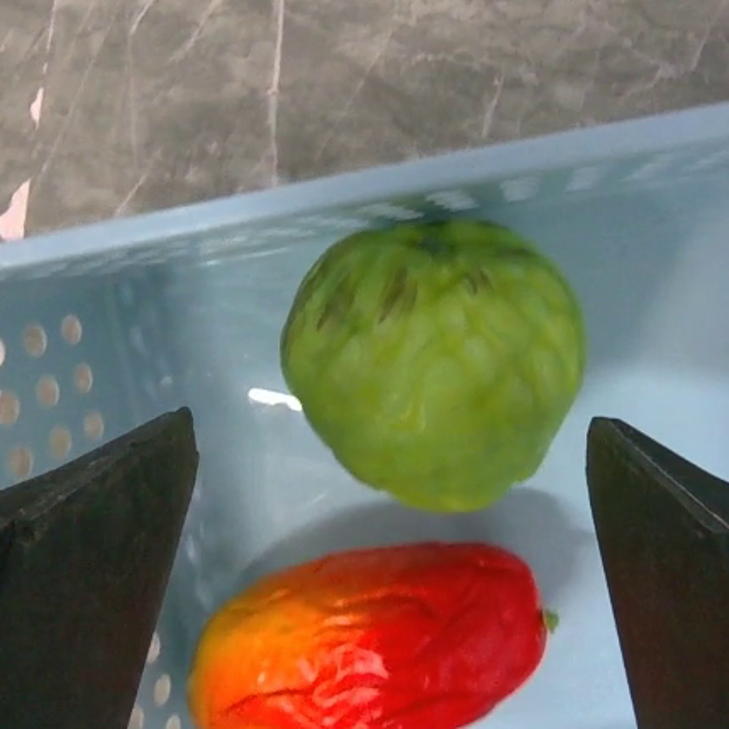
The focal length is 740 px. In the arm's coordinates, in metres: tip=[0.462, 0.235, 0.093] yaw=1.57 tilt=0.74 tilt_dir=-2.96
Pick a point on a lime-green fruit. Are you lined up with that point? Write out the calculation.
Lime-green fruit: pixel (434, 334)
Where the gripper would land if it went straight down: (397, 423)
Offset right in the picture ≈ 0.008 m
Offset up in the picture ≈ 0.019 m
Picture right, in the arm's axes = (cos(yaw), sin(yaw)) = (cos(1.57), sin(1.57)) = (0.001, 1.000)
Picture up, in the arm's axes = (-sin(yaw), cos(yaw)) = (-1.000, 0.001)
Move = offset right × picture right + offset up × picture up = 0.008 × (0.001, 1.000) + 0.019 × (-1.000, 0.001) = (-0.019, 0.008) m
Goal = tip + move = (0.462, 0.235) + (-0.019, 0.008) = (0.443, 0.243) m
Length of the move = √((-0.019)² + 0.008²) = 0.021 m
Lined up (within 0.02 m)? 0.021 ≥ 0.02, so no
